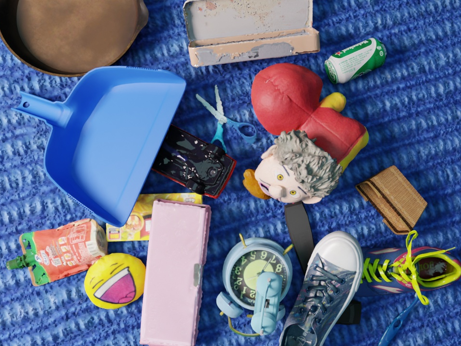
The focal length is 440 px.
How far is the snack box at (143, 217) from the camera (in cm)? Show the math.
Endpoints: (107, 240), (202, 196)
True span ~ 17.1 cm
Span in the image = sqrt((202 - 107)**2 + (240 - 196)**2) = 105 px
Distance from the camera = focal length * true span / span in the image = 440 * 17.1 / 105 = 71.7 cm
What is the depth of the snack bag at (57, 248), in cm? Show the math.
Endpoints: (6, 267), (107, 242)
True span ~ 16.5 cm
Span in the image = sqrt((107 - 6)**2 + (267 - 242)**2) = 104 px
Distance from the camera = focal length * true span / span in the image = 440 * 16.5 / 104 = 69.8 cm
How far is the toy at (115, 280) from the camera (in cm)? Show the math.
Endpoints: (84, 280), (144, 280)
True span ~ 9.5 cm
Span in the image = 144 - 84 = 60 px
Distance from the camera = focal length * true span / span in the image = 440 * 9.5 / 60 = 69.7 cm
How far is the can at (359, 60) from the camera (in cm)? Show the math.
Endpoints: (326, 73), (385, 48)
True span ~ 11.1 cm
Span in the image = sqrt((385 - 326)**2 + (73 - 48)**2) = 64 px
Distance from the camera = focal length * true span / span in the image = 440 * 11.1 / 64 = 76.3 cm
